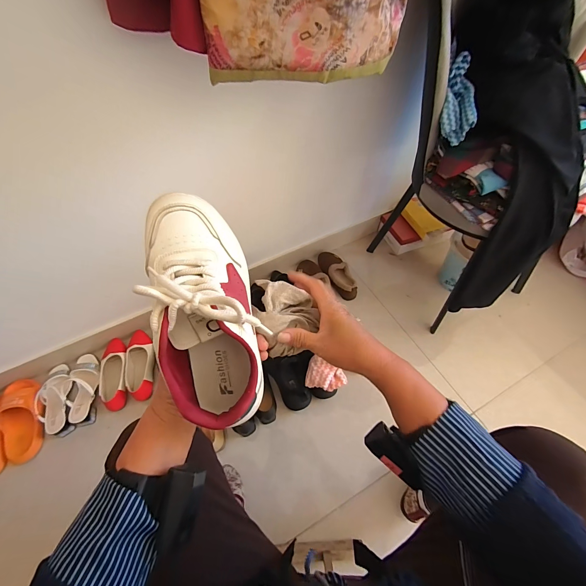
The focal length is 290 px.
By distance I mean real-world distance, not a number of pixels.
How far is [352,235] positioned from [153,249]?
41.47 inches

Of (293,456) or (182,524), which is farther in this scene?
(293,456)

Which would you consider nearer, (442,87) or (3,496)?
(442,87)

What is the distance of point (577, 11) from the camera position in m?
0.703

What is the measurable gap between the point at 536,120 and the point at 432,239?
22.41 inches

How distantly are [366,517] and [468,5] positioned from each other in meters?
1.220

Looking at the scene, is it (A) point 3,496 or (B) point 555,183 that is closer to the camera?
(B) point 555,183

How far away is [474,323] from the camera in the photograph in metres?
1.093

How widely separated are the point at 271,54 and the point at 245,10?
5.7 centimetres

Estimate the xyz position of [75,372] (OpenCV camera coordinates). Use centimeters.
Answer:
(-69.5, 25.5, 93.1)

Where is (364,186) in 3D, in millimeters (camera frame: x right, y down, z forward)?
(273, -409, 1120)

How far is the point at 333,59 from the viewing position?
1.479ft

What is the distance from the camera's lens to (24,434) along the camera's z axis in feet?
2.881

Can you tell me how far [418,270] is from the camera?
4.035 feet

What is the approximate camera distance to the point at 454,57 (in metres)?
0.663

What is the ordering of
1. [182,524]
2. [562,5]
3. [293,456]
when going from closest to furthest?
[182,524], [562,5], [293,456]

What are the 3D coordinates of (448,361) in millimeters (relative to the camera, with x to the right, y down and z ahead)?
(532, 236, 1001)

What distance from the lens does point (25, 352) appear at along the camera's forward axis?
92.9 centimetres

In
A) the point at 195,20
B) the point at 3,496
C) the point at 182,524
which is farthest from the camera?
the point at 3,496

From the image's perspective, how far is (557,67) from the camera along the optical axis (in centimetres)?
63.1

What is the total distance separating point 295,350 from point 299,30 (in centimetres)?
44.6

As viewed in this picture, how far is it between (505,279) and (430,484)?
29.13 inches

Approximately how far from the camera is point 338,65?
1.521 feet
